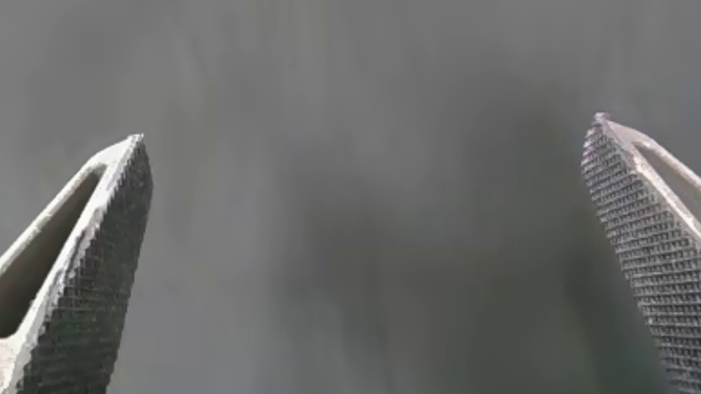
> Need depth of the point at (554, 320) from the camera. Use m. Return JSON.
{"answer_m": 0.203}
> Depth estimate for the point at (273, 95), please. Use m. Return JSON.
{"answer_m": 0.237}
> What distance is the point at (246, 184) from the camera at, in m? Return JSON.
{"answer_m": 0.225}
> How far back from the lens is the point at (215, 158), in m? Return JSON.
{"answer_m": 0.229}
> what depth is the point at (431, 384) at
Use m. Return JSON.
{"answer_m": 0.198}
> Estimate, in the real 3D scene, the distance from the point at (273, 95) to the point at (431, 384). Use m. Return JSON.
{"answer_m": 0.125}
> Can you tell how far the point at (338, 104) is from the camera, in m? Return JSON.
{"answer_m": 0.235}
